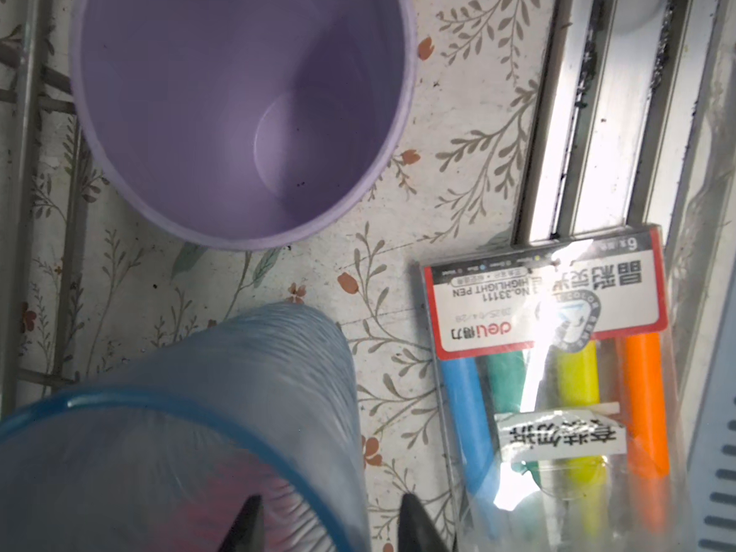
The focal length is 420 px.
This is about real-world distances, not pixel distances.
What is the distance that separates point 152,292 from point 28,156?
87mm

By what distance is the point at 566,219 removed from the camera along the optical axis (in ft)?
0.657

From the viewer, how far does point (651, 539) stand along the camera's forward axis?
191mm

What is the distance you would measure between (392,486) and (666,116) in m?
0.200

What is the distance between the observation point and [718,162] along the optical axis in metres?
0.196

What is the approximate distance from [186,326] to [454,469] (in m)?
0.147

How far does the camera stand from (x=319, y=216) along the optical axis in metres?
0.097

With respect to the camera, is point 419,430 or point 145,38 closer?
point 145,38

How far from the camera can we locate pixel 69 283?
0.201 meters

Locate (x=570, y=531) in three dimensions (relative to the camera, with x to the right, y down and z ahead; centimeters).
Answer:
(8.8, 10.5, 19.5)

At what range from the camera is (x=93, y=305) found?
20.3 cm

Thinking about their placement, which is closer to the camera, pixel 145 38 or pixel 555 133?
pixel 145 38

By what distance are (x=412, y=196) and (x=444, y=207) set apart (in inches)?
0.60

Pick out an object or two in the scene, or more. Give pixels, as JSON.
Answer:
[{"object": "clear-blue tumbler", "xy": [130, 489]}]

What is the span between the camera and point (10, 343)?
0.204 m

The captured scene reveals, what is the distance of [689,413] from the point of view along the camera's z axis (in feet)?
0.682

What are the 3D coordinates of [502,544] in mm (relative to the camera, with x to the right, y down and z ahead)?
(59, 113, 196)
